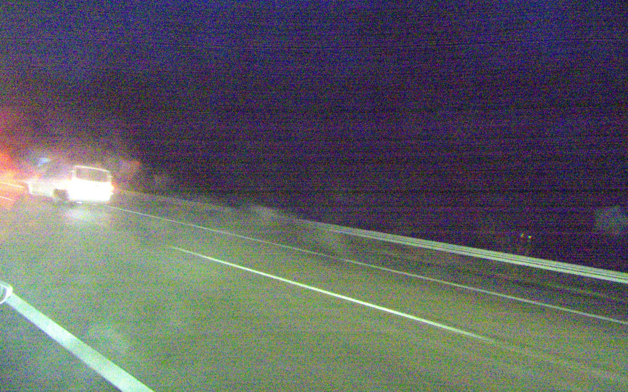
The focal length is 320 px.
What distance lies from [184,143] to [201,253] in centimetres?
2455

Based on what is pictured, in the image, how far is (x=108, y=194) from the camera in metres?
14.0

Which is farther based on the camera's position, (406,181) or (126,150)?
(126,150)

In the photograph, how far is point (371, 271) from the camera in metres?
8.57

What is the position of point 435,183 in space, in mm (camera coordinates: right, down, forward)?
(6151, -1065, 16586)

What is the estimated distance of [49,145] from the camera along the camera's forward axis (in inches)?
1306

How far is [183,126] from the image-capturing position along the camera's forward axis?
40.1 metres

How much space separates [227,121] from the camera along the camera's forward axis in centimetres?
2516

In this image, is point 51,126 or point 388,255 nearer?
point 388,255

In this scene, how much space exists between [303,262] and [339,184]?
13.1 meters

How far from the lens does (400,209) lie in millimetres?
18808

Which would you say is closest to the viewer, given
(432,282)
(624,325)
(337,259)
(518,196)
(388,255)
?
(624,325)

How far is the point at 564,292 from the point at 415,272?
495 cm

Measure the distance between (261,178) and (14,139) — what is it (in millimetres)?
26361

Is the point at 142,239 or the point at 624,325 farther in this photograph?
the point at 142,239

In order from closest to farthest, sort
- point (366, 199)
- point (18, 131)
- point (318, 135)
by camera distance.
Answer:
point (366, 199)
point (318, 135)
point (18, 131)

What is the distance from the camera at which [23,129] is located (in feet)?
104

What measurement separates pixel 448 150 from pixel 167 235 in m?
13.9

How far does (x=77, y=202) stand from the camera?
1322cm

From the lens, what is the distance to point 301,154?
25518 mm

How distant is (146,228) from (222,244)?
332cm

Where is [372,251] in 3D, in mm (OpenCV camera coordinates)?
(2331, 1828, 13273)

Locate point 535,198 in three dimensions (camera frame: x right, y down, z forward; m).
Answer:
(10.25, -0.27, 15.05)
